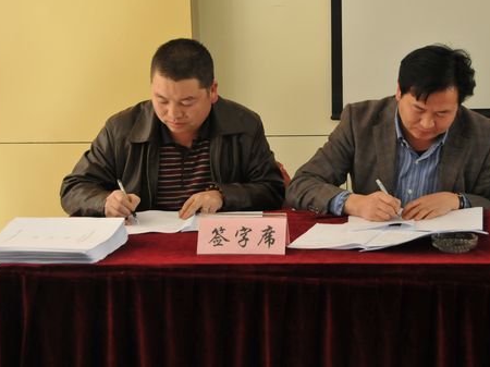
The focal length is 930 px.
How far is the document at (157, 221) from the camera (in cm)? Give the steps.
Opposite edges: (127, 223), (198, 221)
True size ≈ 16.6 cm
Apparent size = √((198 - 127)² + (223 - 221)²) = 71 px
Depth = focal length × true size / apparent size = 930 × 16.6 / 71 = 217.4 cm
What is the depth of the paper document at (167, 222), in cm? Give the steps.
Opposite edges: (127, 223), (198, 221)
True size ≈ 16.6 cm
Apparent size = √((198 - 127)² + (223 - 221)²) = 71 px
Depth = focal length × true size / apparent size = 930 × 16.6 / 71 = 217.4 cm
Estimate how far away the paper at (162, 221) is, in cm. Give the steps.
Opposite edges: (127, 223), (198, 221)
True size ≈ 16.6 cm
Apparent size = √((198 - 127)² + (223 - 221)²) = 71 px
Depth = focal length × true size / apparent size = 930 × 16.6 / 71 = 217.4 cm
